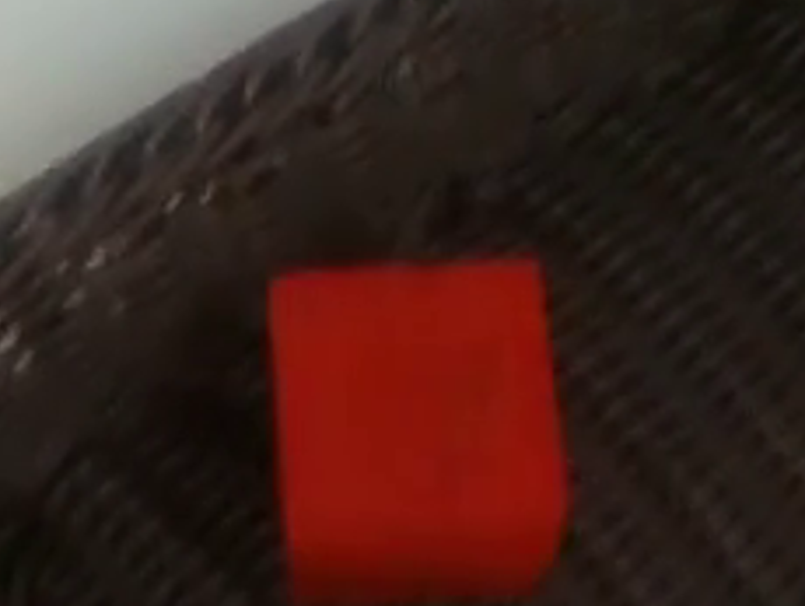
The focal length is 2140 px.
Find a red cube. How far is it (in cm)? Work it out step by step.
Pixel: (425, 467)
Edge pixels: (276, 442), (559, 424)
Span in pixels = sqrt((559 - 276)**2 + (442 - 424)**2) = 284 px
Physical span ~ 4.9 cm
Depth = focal length * physical span / span in pixels = 2140 * 4.9 / 284 = 36.9 cm
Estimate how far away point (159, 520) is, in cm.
41.4
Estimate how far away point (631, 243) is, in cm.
44.5
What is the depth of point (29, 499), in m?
0.41
